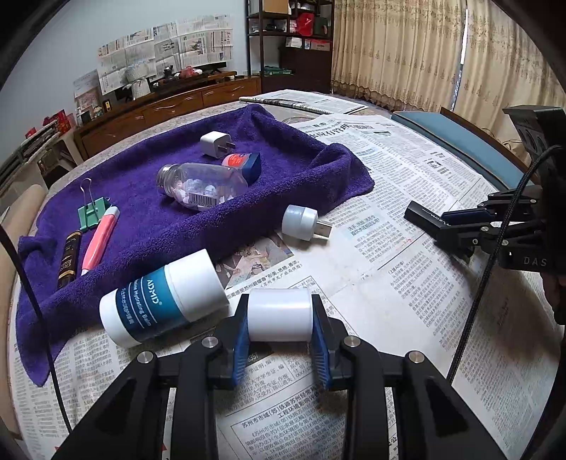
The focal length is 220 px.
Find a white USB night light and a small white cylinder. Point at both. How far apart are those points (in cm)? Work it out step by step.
White USB night light: pixel (306, 223), depth ≈ 14.6 cm
Small white cylinder: pixel (279, 314), depth ≈ 9.9 cm
Gap across the image ≈ 5.1 cm
Depth gap = 14.6 − 9.9 = 4.7 cm
Distance = √(gap across the image² + depth gap²) = √(5.1² + 4.7²) = 6.9 cm
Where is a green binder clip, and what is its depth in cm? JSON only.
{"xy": [93, 210], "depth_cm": 16.6}
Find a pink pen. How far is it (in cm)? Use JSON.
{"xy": [99, 240], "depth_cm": 14.6}
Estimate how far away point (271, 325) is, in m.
0.097
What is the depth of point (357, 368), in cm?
6.3
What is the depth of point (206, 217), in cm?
12.5
